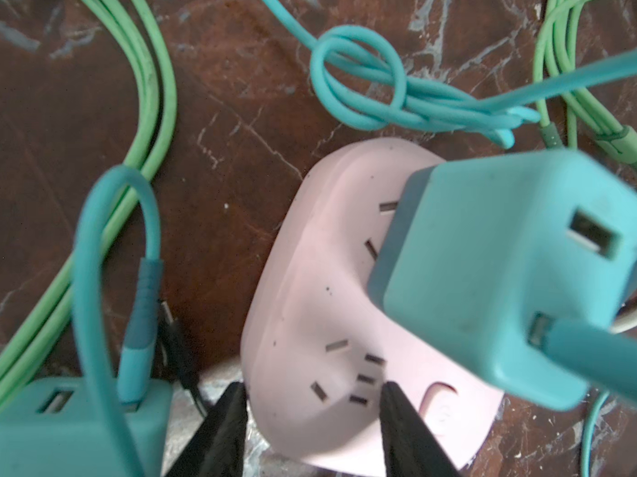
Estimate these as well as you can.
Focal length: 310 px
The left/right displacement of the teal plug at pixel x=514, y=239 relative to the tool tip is 34 millimetres to the right.
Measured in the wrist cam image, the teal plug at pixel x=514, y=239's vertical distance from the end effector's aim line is 63 millimetres up.
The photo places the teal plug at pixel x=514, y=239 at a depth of 51 millimetres.
